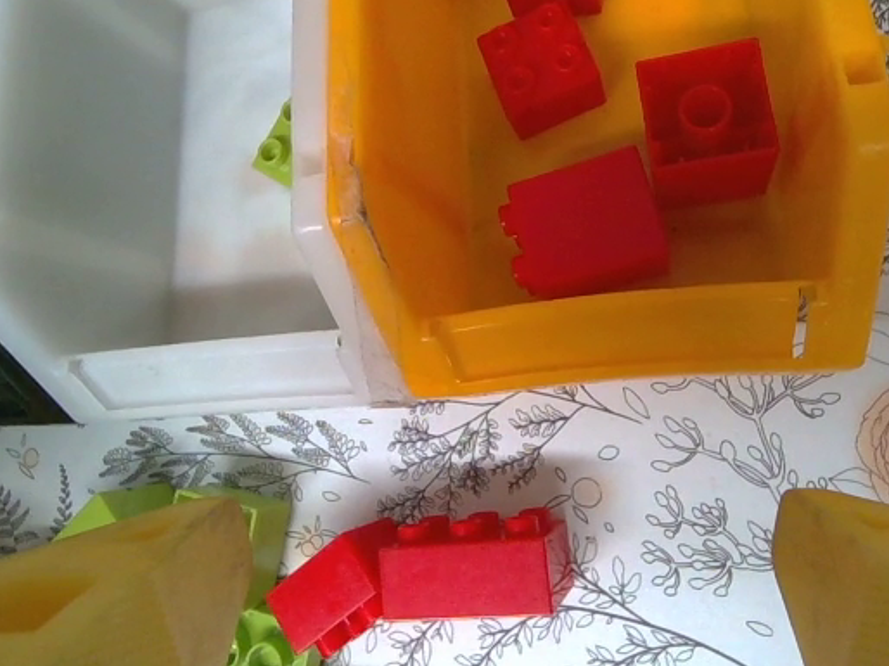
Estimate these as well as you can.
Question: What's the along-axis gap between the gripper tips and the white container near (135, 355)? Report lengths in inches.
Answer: around 4.2 inches

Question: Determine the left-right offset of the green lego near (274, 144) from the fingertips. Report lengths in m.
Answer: left: 0.080 meters

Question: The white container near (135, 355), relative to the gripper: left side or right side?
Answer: left

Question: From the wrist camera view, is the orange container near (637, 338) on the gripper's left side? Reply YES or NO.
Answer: NO

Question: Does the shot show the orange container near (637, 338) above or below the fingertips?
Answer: above

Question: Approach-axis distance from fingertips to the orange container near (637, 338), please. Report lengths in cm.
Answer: around 7.8 centimeters

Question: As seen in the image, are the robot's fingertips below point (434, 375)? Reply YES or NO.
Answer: YES

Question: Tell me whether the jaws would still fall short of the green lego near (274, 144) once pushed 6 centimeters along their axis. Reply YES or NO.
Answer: YES

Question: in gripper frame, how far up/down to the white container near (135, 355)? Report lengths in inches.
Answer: down: 1.6 inches

